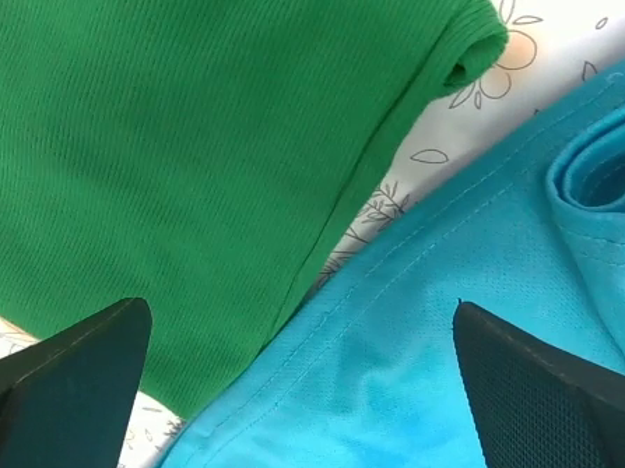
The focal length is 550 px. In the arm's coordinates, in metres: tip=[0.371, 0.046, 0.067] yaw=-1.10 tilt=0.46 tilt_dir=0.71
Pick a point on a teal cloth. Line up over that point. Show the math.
Teal cloth: pixel (603, 229)
Going straight down, the gripper lands at: (310, 262)
Gap right in the picture ≈ 0.082 m
Gap up in the picture ≈ 0.020 m
Picture right, in the arm's axes = (cos(yaw), sin(yaw)) = (cos(-1.10), sin(-1.10)) = (0.454, -0.891)
Picture up, in the arm's axes = (-sin(yaw), cos(yaw)) = (0.891, 0.454)
Move = gap right · picture right + gap up · picture up = 0.082 · (0.454, -0.891) + 0.020 · (0.891, 0.454) = (0.055, -0.064) m
New position = tip + move = (0.371, 0.046) + (0.055, -0.064) = (0.426, -0.018) m
Length of the move = √(0.055² + (-0.064)²) = 0.084 m
Lined up before moving (within 0.02 m)? 0.084 ≥ 0.02, so no
